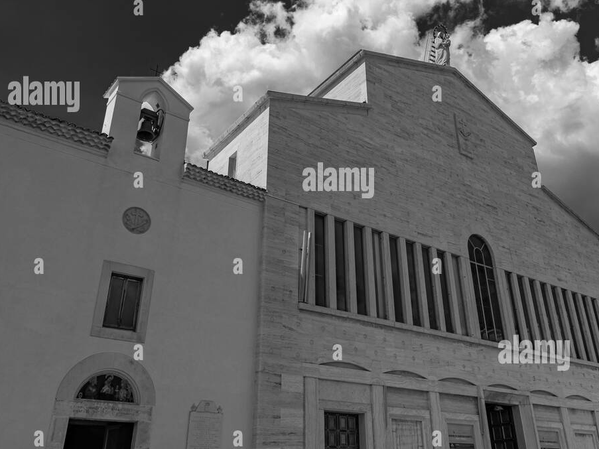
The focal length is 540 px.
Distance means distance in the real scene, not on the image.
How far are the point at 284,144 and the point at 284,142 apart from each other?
0.08 meters

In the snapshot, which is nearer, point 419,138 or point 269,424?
point 269,424

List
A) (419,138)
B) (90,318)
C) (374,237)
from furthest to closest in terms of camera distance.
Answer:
(419,138)
(374,237)
(90,318)

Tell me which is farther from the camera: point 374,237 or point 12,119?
point 374,237

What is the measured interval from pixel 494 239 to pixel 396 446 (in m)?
8.97

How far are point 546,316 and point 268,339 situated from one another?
39.8 feet

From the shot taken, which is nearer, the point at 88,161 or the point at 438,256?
the point at 88,161

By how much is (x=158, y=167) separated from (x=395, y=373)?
26.2 feet

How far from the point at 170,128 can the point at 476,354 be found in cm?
1104

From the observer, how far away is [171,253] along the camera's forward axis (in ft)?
39.8

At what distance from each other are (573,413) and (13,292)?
56.9 feet

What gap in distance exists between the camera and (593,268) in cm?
2283

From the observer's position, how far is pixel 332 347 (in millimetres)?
13358

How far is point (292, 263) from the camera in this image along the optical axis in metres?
13.6

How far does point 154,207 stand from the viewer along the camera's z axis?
12301 mm

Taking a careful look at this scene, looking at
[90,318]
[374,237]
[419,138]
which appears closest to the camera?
[90,318]

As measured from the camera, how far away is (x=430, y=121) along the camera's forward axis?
1972cm

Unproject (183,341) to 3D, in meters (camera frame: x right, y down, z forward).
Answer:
(-2.40, 2.44, 11.49)

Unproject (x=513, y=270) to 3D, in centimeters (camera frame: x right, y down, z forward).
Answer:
(782, 170, 1925)

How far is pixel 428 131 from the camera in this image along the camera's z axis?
19409 mm

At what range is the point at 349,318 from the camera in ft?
45.8

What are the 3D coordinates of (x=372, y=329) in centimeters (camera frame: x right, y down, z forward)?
(196, 280, 1431)

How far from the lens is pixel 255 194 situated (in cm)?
1379
